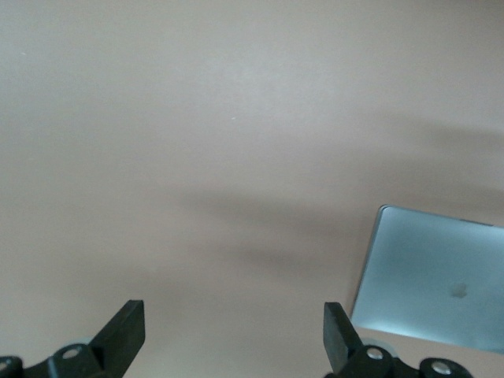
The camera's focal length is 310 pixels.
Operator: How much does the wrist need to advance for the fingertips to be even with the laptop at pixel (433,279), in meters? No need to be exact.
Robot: 0.32
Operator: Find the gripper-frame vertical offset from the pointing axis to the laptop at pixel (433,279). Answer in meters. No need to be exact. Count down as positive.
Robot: 0.11
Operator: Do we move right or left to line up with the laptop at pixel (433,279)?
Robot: right
